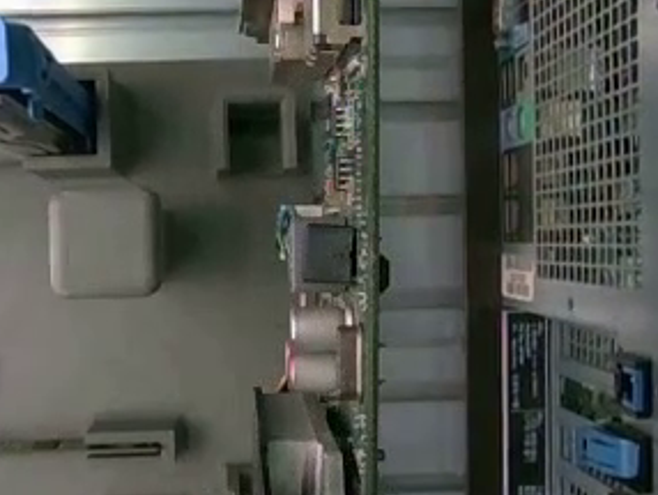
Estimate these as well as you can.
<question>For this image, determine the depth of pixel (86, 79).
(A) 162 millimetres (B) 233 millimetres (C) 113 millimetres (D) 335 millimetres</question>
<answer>D</answer>
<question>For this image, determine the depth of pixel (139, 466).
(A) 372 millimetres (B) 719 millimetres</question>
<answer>A</answer>
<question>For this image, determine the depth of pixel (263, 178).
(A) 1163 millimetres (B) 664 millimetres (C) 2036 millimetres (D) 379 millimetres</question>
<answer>D</answer>
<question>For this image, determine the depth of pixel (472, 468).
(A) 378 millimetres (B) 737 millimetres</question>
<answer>A</answer>
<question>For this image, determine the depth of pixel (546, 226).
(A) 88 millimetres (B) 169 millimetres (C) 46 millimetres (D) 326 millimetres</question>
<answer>D</answer>
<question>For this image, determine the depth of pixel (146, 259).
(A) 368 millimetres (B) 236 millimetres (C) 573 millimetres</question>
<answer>B</answer>
